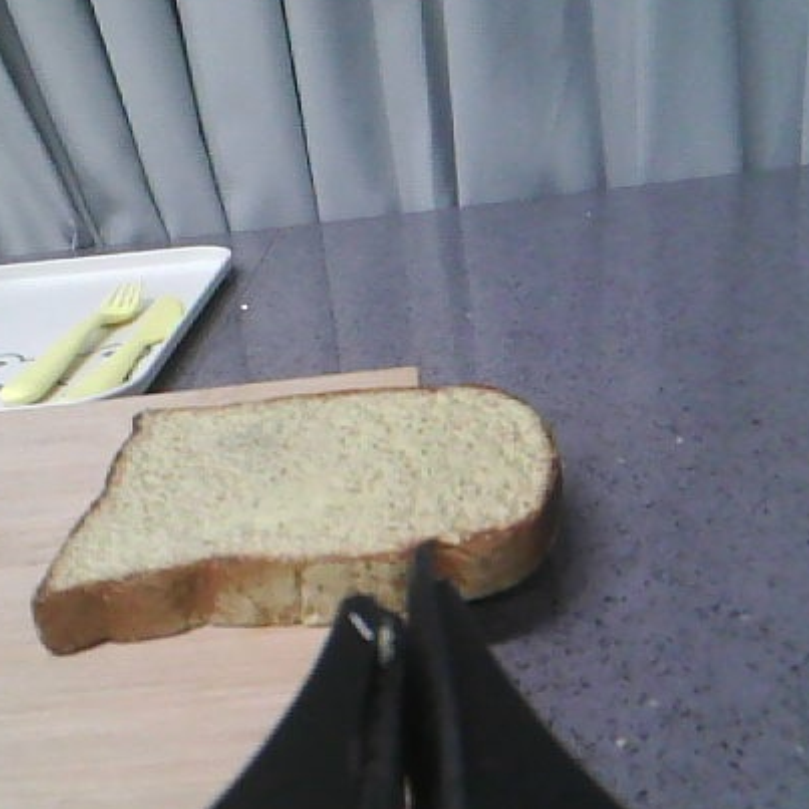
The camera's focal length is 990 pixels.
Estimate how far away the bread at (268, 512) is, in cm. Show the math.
Physical size: about 13.9 cm
Endpoints: (71, 535), (559, 480)
Apparent size = sqrt((559 - 71)^2 + (535 - 480)^2) = 491 px
Distance from the camera = focal length * physical size / apparent size = 990 * 13.9 / 491 = 28.0 cm
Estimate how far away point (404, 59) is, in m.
0.72
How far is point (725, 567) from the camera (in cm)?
28.5
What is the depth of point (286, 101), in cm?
73.3
